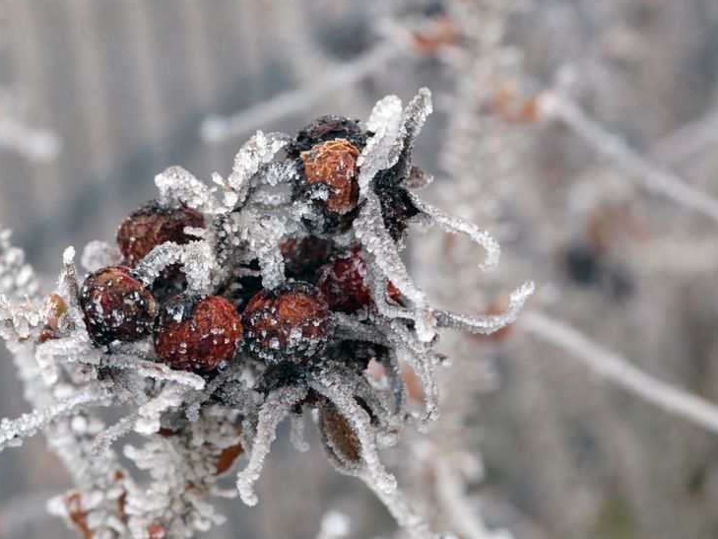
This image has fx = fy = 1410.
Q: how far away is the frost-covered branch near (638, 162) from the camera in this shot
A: 230 millimetres
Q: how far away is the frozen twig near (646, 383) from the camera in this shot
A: 220 millimetres
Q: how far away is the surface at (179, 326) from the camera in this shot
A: 145 millimetres
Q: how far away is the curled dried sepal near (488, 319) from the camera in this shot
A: 149 millimetres
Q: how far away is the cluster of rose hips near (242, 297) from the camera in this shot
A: 158 millimetres
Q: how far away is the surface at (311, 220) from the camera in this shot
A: 151 millimetres
